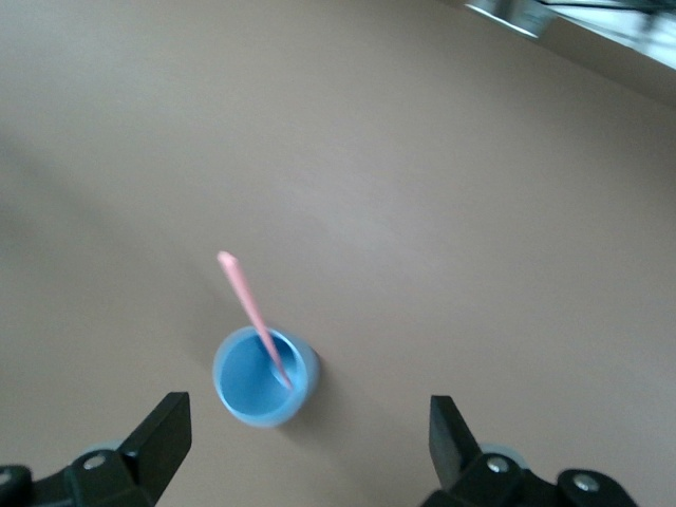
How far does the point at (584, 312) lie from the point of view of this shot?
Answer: about 40.6 cm
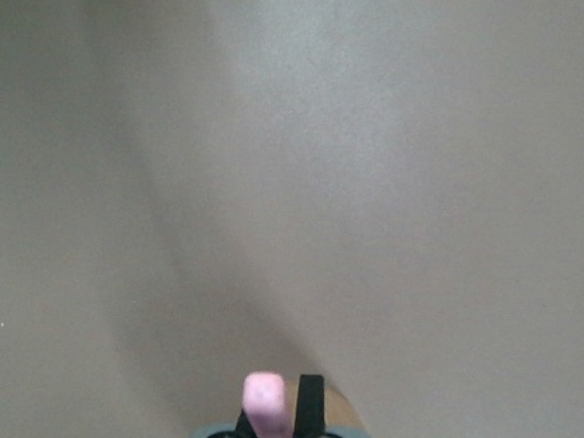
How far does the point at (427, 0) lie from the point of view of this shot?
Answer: about 31.7 cm
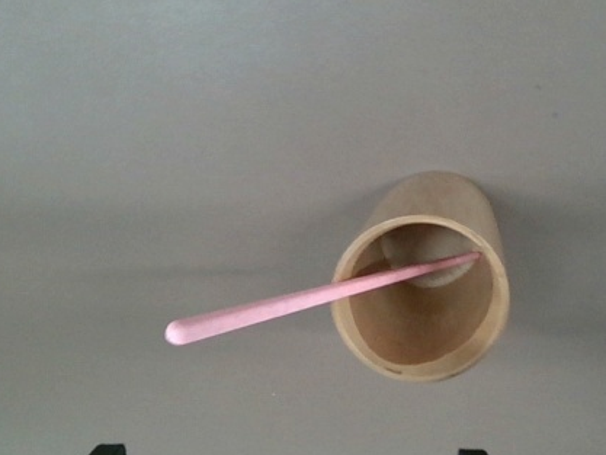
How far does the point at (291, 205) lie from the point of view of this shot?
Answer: about 39.0 cm
